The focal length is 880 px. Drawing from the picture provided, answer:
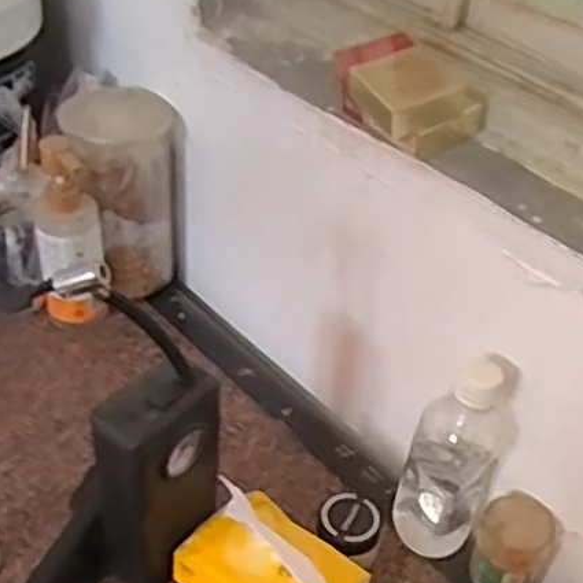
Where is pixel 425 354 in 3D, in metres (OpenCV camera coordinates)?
(0.106, 0.051, 0.697)

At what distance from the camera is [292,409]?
0.80 meters

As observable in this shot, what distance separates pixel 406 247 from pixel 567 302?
142 mm

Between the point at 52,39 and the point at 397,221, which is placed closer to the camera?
the point at 397,221

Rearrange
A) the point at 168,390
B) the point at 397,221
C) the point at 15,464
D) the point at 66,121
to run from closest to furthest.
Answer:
the point at 168,390, the point at 397,221, the point at 15,464, the point at 66,121

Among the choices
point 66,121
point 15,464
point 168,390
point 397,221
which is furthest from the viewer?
point 66,121

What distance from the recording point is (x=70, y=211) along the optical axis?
0.79 m

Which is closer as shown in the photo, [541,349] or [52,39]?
[541,349]

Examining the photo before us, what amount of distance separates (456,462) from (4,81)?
0.54 m

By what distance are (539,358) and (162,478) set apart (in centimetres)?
26.6

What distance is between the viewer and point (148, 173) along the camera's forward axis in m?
0.83

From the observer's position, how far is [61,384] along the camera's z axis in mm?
804

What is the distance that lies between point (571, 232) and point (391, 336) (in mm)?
198

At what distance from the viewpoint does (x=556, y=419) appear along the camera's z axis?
60.9cm

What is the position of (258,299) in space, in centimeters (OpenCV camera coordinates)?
(-3.2, 0.9, 86.1)

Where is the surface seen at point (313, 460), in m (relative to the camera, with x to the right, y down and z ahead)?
(0.019, 0.146, 0.750)

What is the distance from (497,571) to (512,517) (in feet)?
0.14

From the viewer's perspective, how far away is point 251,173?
2.621 feet

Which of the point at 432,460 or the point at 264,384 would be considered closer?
the point at 432,460

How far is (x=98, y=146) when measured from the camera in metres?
0.81

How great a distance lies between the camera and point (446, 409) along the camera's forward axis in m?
0.63

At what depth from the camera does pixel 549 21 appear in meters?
0.66

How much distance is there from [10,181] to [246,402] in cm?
31.2
